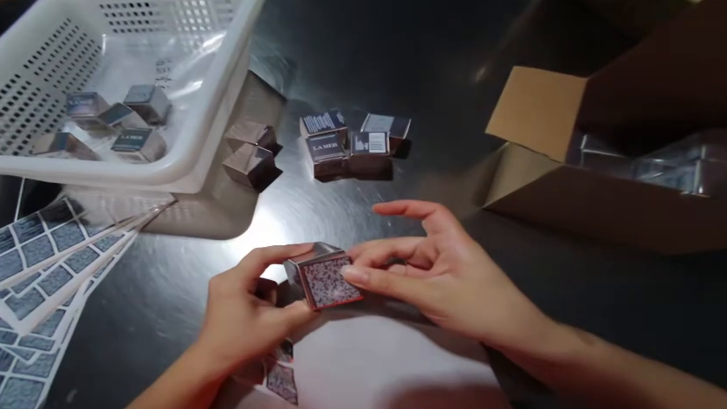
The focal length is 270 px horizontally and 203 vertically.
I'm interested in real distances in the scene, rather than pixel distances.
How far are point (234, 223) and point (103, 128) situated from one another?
288 millimetres

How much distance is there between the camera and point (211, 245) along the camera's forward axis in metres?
0.288

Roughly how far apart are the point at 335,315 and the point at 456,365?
104 millimetres

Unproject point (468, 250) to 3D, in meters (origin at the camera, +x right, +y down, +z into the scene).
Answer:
(0.060, 0.038, 0.188)

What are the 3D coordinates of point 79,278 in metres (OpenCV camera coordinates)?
(-0.323, 0.113, 0.233)

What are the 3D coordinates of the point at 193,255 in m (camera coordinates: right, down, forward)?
(-0.195, 0.079, 0.276)

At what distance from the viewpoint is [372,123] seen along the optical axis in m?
0.351

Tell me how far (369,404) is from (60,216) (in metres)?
0.441

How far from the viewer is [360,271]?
0.189 m

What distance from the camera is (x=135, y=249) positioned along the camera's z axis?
0.264 m

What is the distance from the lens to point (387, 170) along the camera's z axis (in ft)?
1.210

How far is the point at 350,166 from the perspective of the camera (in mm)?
341

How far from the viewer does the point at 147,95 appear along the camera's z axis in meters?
0.320

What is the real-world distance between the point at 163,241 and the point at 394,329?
0.277 meters

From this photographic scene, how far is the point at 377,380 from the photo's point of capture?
0.200 metres

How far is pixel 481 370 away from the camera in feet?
0.783

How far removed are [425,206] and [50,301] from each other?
16.12 inches
